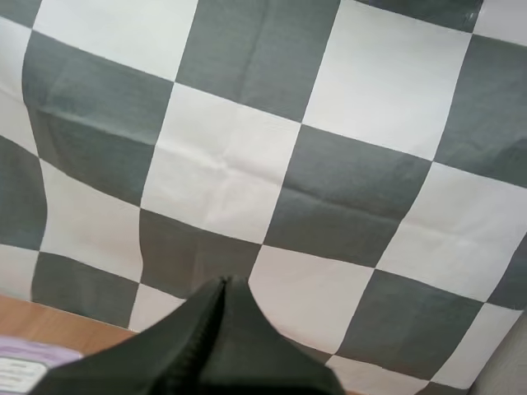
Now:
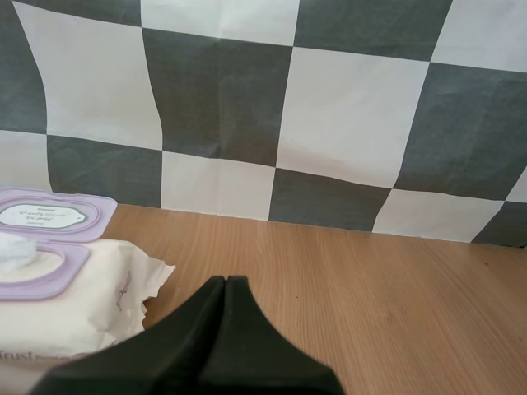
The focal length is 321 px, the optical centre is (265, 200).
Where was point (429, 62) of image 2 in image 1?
[374, 269]
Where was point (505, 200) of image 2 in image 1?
[429, 380]
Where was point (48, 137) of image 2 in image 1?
[40, 253]
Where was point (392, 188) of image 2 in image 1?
[333, 354]
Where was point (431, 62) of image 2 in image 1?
[376, 269]
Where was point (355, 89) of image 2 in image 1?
[310, 279]
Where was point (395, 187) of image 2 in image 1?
[336, 354]
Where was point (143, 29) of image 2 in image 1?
[141, 209]
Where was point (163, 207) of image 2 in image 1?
[129, 329]
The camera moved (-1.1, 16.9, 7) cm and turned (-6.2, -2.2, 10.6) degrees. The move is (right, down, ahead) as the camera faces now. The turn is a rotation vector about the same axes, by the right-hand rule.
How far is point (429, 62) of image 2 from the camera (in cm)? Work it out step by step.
In image 1: (374, 269)
Lens distortion: small
With the camera's turn undone = (374, 269) rotated by (6.2, 2.2, -10.6) degrees = (394, 212)
Parallax in y = 212 - 62 = 150 px
Pixels from centre = 212 - 200 = 12 px
Depth = (focal length · move down - pixels from centre · move ahead) / parallax = (321 · 16.9 - 12 · 7) / 150 = (5424.9 - 84) / 150 = 5340.9 / 150 = 35.6 cm
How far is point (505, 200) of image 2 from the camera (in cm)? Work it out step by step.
In image 1: (429, 380)
Lens distortion: small
With the camera's turn undone = (429, 380) rotated by (6.2, 2.2, -10.6) degrees = (463, 308)
Parallax in y = 308 - 200 = 108 px
Pixels from centre = 308 - 200 = 108 px
Depth = (focal length · move down - pixels from centre · move ahead) / parallax = (321 · 16.9 - 108 · 7) / 108 = (5424.9 - 756) / 108 = 4668.9 / 108 = 43.2 cm
